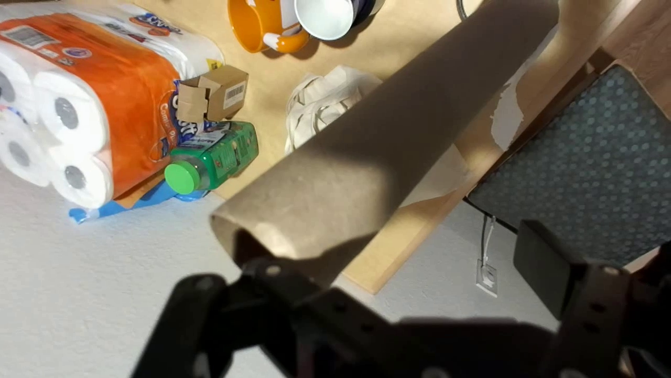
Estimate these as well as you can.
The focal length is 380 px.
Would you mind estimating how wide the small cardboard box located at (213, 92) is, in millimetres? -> 95mm
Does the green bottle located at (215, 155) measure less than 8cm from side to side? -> no
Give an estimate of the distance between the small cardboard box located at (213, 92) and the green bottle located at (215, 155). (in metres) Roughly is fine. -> 0.11m
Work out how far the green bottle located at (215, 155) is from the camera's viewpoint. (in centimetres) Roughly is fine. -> 68cm
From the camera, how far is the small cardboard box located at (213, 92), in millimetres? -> 657mm
